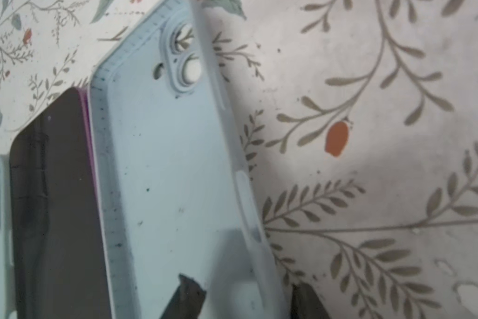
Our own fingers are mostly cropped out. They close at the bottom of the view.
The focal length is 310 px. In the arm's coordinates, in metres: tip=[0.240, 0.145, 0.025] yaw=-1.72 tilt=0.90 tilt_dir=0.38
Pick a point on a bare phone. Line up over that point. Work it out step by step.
Bare phone: at (55, 189)
Going straight down, the gripper lands at: (258, 295)
Gap right in the picture ≈ -0.112 m
Gap up in the picture ≈ 0.036 m
Picture right, in the arm's axes = (cos(yaw), sin(yaw)) = (cos(-1.72), sin(-1.72)) = (-0.149, -0.989)
Picture up, in the arm's axes = (-sin(yaw), cos(yaw)) = (0.989, -0.149)
Move = gap right × picture right + gap up × picture up = -0.112 × (-0.149, -0.989) + 0.036 × (0.989, -0.149) = (0.052, 0.105) m
Target = tip + move = (0.240, 0.145) + (0.052, 0.105) = (0.292, 0.250) m
Length of the move = √(0.052² + 0.105²) = 0.117 m
Lined up before the move (within 0.02 m)? 0.117 ≥ 0.02, so no
